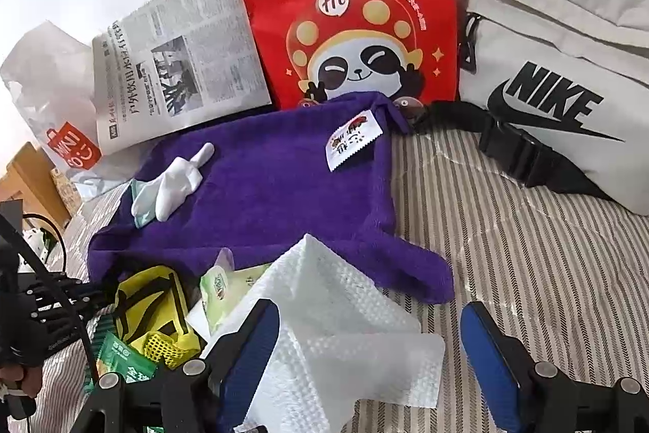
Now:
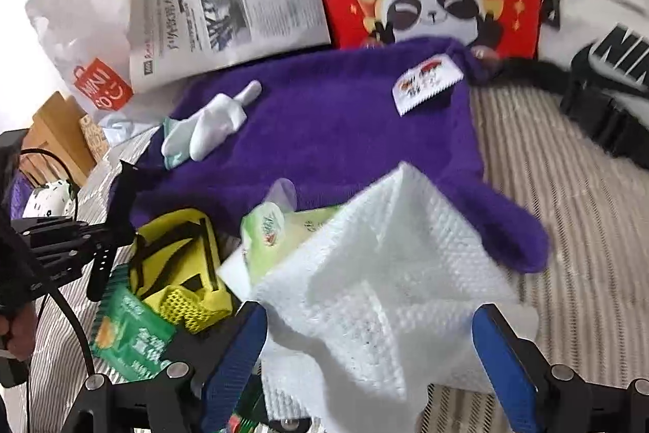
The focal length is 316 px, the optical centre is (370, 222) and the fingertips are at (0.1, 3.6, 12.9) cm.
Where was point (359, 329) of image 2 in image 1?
[280, 354]
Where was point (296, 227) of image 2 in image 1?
[239, 283]
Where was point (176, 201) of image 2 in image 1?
[148, 259]
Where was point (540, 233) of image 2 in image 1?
[444, 270]
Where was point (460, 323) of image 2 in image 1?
[363, 349]
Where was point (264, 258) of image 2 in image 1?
[217, 309]
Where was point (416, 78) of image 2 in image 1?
[344, 134]
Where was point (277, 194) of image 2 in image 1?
[222, 260]
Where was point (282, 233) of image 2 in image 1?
[227, 290]
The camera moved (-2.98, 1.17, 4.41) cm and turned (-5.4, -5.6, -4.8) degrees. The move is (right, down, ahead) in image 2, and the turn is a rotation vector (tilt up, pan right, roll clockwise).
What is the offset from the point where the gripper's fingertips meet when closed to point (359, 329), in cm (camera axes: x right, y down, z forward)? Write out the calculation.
Match in image 1: (280, 354)
Lens distortion: too large to triangulate
Depth by eye ≈ 10.5 cm
Right of the camera = (x - centre x) · depth / focal length = (359 - 370) · 10.5 / 316 = -0.4 cm
Down from the camera = (y - centre y) · depth / focal length = (329 - 222) · 10.5 / 316 = 3.6 cm
From the fingertips = (right, down, depth) - fingertips = (-0.4, 3.6, 10.5) - (0.1, 3.6, 12.9) = (-0.5, 0.0, -2.4) cm
Between the fingers? yes
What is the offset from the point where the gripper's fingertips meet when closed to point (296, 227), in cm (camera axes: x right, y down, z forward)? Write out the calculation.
Match in image 1: (239, 283)
Lens distortion: too large to triangulate
Depth by eye ≈ 13.4 cm
Right of the camera = (x - centre x) · depth / focal length = (296 - 370) · 13.4 / 316 = -3.1 cm
Down from the camera = (y - centre y) · depth / focal length = (227 - 222) · 13.4 / 316 = 0.2 cm
From the fingertips = (right, down, depth) - fingertips = (-3.1, 0.2, 13.4) - (0.1, 3.6, 12.9) = (-3.2, -3.4, 0.5) cm
Between the fingers? no
